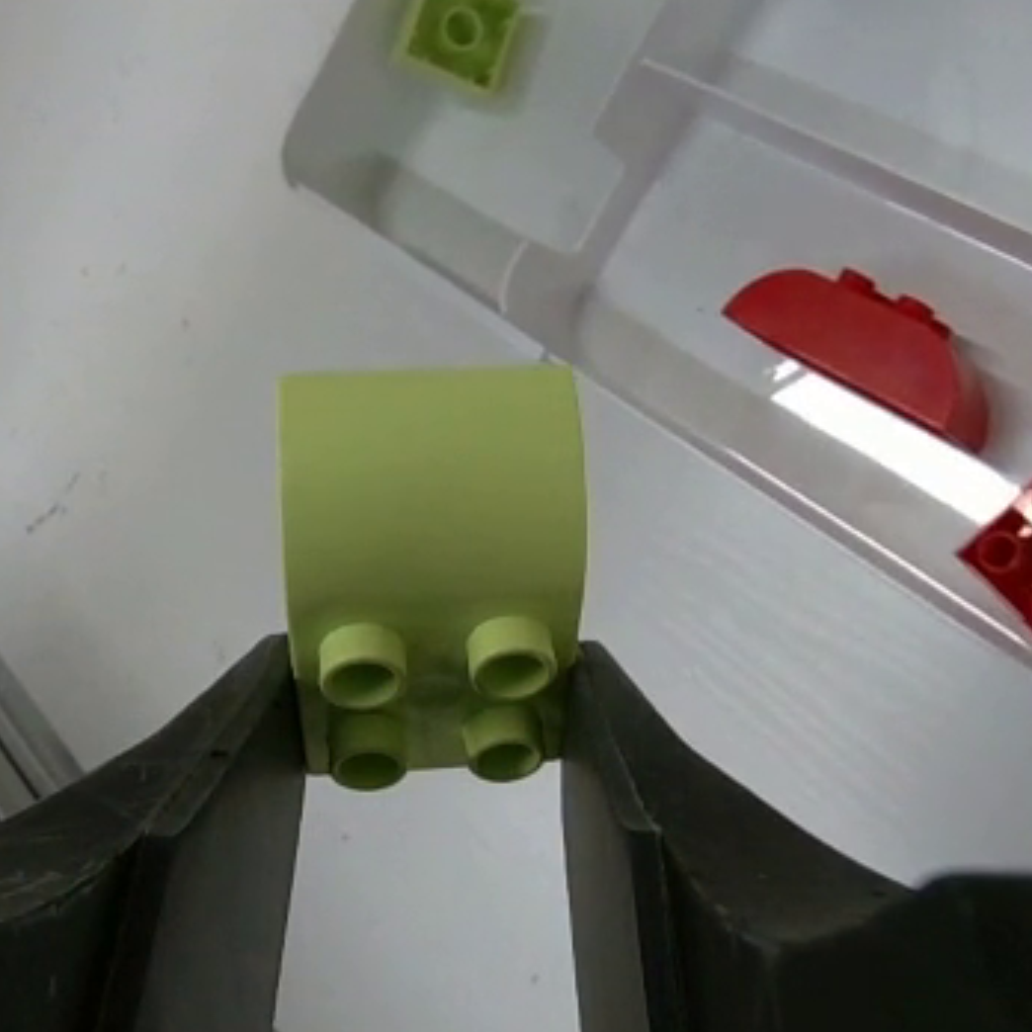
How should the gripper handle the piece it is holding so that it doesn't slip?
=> Keep a steady, even grip on both of its sides and move it slowly, without letting it knock against the tray.
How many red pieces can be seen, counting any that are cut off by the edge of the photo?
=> There are two red pieces in view.
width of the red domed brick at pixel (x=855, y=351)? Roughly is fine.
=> 23mm
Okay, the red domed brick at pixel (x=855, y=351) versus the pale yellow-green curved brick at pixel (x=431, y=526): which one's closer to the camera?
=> the pale yellow-green curved brick
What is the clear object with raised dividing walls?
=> It is a transparent plastic tray split into compartments.
